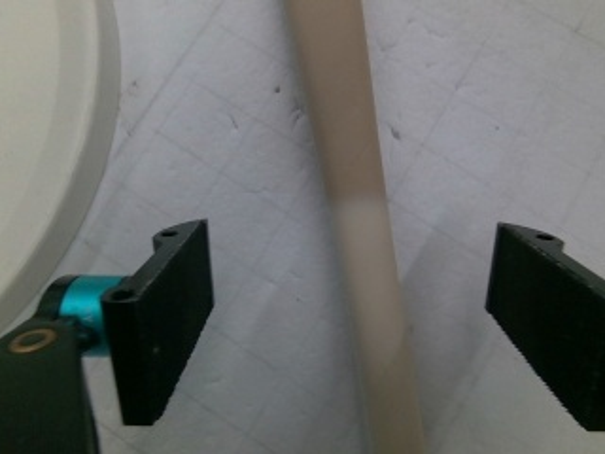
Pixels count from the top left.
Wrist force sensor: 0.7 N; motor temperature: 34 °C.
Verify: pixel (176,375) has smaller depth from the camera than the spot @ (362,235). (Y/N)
Y
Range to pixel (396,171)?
124 millimetres
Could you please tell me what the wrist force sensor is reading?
0.7 N
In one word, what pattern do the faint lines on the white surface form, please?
Grid
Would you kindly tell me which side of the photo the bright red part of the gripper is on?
The brightly coloured part of the gripper is teal rather than red, and it is on the left.
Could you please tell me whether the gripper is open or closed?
The gripper is open.
